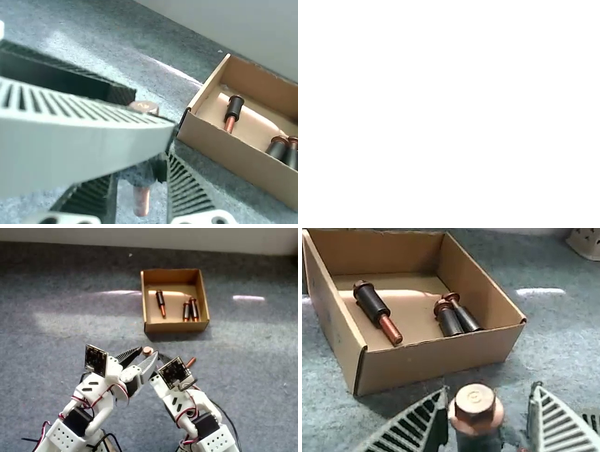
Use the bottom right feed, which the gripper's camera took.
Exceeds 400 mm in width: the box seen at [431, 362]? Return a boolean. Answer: false
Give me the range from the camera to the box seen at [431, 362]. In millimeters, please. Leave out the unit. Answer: 271
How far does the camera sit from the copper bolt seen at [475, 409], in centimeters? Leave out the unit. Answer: 12.0
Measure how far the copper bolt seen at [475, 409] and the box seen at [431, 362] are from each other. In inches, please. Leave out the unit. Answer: 6.1
